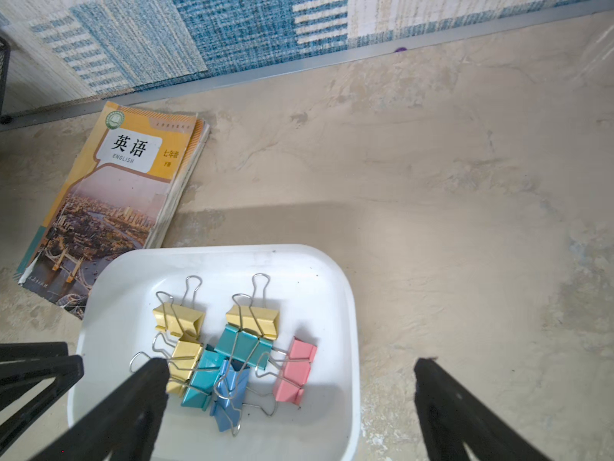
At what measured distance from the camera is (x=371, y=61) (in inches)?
13.39

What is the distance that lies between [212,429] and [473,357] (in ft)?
0.846

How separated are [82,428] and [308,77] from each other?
37.7 cm

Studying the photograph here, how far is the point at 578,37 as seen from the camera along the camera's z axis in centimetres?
31.3

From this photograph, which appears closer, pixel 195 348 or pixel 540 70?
pixel 195 348

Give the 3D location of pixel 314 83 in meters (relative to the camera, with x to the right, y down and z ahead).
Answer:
(0.009, -0.183, 0.345)

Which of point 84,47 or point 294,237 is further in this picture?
point 84,47

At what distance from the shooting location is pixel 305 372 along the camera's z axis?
0.820 ft

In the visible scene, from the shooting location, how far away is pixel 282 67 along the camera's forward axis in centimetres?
36.9

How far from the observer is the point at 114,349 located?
0.256 m

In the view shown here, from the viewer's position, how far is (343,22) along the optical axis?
34.4cm

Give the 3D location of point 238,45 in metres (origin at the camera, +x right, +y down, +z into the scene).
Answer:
(-0.098, -0.244, 0.360)

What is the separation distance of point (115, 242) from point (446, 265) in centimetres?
37.7

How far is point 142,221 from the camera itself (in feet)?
1.009

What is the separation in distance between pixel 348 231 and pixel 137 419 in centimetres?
23.8

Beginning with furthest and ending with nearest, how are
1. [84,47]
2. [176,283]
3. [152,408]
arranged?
[84,47] > [176,283] > [152,408]

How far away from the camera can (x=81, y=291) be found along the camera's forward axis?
294 mm

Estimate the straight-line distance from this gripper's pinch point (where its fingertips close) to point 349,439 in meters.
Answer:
0.127

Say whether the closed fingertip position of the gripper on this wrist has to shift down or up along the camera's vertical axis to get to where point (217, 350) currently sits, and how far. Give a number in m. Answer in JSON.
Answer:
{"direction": "down", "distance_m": 0.058}

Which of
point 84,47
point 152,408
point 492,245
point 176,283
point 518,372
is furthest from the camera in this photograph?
point 84,47

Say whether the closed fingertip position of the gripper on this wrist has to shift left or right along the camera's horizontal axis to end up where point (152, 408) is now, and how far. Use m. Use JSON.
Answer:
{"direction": "left", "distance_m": 0.046}

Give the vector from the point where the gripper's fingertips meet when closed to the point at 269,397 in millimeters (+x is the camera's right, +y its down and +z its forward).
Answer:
(-32, 103, 159)

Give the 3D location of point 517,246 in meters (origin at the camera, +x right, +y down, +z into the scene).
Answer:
(0.202, 0.014, 0.263)

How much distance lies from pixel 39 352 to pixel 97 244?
0.169 metres

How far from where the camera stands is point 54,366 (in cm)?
15.9

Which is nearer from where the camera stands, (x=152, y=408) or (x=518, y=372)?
(x=152, y=408)

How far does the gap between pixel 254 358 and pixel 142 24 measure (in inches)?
16.07
